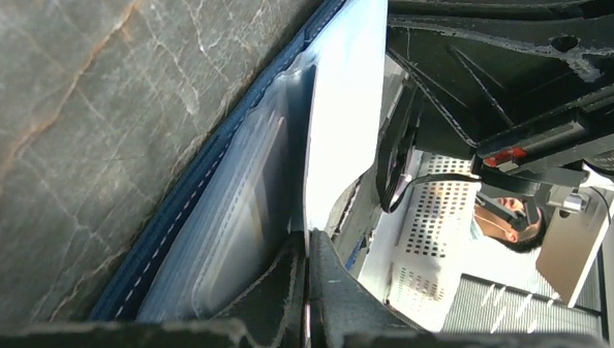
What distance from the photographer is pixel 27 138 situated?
58 millimetres

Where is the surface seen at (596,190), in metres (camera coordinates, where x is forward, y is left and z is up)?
(0.960, -0.633, -0.036)

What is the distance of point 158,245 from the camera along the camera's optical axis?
3.41 inches

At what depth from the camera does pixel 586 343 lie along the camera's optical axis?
0.106 feet

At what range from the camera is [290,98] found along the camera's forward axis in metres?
0.125

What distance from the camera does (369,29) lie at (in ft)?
0.531

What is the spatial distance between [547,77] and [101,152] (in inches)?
7.52

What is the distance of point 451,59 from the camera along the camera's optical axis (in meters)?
0.205

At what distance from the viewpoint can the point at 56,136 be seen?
6.2 centimetres

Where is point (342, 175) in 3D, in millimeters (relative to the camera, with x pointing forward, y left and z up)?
(184, -15, -1)

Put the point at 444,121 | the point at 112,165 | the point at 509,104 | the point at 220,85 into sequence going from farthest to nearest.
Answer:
1. the point at 444,121
2. the point at 509,104
3. the point at 220,85
4. the point at 112,165

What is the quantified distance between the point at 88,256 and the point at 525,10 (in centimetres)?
19.4

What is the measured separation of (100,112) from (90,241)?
0.021 m

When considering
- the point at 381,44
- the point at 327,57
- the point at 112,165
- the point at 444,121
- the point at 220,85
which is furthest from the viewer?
the point at 444,121

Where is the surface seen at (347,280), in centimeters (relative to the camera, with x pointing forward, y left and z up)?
(9.9, -0.9, -2.4)

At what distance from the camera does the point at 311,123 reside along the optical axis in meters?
0.135

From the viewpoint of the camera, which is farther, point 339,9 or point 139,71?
point 339,9

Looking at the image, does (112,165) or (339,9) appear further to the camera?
(339,9)

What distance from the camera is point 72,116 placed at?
0.209ft

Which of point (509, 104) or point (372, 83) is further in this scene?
point (509, 104)

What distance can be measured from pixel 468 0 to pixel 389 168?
170 millimetres

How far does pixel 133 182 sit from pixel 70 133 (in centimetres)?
1.7

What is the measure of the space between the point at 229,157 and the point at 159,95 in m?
0.025
